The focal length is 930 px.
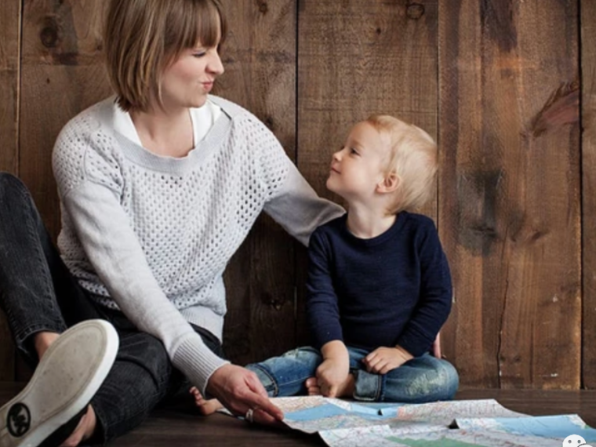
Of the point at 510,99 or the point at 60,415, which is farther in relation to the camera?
the point at 510,99

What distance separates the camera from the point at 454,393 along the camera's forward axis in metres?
1.70

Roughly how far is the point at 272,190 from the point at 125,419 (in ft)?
1.97

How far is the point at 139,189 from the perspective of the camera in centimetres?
164

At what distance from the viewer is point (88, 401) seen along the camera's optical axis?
3.60 ft

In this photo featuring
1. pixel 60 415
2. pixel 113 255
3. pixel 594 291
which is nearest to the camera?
pixel 60 415

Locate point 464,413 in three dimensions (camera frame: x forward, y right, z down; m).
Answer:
(1.49, 0.27, 0.31)

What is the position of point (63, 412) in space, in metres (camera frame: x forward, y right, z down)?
(1.10, -0.27, 0.22)

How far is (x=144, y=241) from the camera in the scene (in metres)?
1.67

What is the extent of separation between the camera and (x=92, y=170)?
161 cm

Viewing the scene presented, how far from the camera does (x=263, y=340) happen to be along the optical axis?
1.89 m

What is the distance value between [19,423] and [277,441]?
0.36m

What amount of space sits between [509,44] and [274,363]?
797mm

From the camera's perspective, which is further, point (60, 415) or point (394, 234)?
point (394, 234)

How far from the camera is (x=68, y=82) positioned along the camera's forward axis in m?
1.91

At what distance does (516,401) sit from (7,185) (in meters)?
0.96

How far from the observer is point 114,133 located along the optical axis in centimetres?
165

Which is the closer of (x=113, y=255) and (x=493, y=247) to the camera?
(x=113, y=255)

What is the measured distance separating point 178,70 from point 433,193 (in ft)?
1.91

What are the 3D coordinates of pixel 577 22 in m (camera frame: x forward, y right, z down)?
(1.85, 0.57, -0.41)

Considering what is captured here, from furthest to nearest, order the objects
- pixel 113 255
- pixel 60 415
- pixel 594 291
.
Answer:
pixel 594 291 → pixel 113 255 → pixel 60 415

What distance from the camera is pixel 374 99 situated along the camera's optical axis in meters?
1.88

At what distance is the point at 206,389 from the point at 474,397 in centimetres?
58
